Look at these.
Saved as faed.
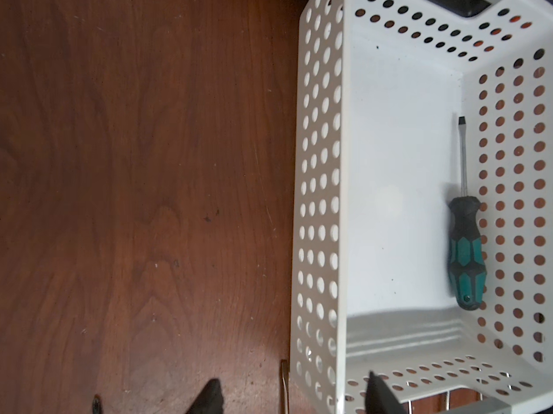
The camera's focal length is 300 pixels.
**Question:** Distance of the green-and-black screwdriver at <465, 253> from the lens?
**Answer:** 275 millimeters.

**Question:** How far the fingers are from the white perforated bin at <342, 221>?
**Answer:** 82 millimeters.

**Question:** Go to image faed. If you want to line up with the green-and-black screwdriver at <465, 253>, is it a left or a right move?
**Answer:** Right.

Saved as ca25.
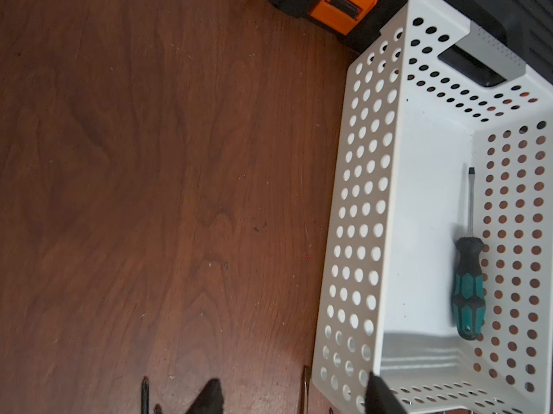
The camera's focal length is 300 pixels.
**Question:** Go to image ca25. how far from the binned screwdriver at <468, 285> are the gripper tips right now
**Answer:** 279 millimeters.

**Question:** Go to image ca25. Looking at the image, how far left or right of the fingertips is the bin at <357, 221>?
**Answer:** Right: 47 millimeters.

